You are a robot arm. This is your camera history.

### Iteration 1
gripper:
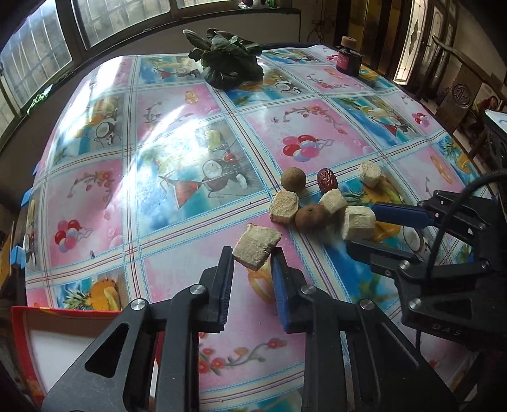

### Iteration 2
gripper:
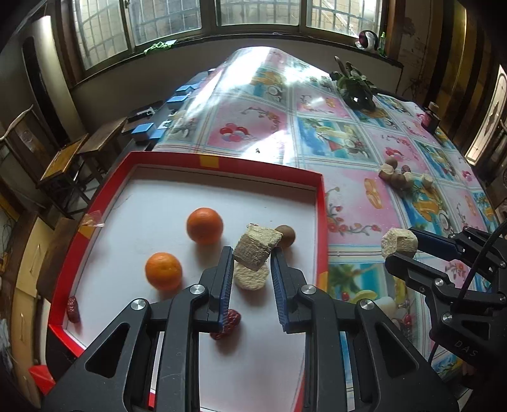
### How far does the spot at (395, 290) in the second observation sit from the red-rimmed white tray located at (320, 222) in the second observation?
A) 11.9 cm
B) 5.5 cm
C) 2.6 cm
A

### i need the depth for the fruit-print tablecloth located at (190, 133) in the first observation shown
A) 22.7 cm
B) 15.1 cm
A

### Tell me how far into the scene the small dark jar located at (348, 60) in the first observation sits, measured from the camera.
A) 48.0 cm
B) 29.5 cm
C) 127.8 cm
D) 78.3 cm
B

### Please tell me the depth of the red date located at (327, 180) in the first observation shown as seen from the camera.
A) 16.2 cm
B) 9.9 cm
A

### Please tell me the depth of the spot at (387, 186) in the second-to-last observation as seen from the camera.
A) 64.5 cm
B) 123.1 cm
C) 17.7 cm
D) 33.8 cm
C

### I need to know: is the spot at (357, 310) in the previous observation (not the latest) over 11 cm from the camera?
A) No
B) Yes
A

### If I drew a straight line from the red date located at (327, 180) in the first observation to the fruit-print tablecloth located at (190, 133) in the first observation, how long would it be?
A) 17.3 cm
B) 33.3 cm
A

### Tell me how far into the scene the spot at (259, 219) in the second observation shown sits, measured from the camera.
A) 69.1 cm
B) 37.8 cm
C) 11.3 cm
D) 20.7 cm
D

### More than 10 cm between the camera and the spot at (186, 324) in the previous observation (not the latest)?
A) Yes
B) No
B

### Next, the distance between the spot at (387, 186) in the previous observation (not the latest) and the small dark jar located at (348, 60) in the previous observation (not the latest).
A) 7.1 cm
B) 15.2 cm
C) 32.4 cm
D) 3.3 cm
C

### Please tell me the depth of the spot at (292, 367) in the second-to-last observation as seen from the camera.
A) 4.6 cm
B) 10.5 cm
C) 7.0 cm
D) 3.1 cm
B

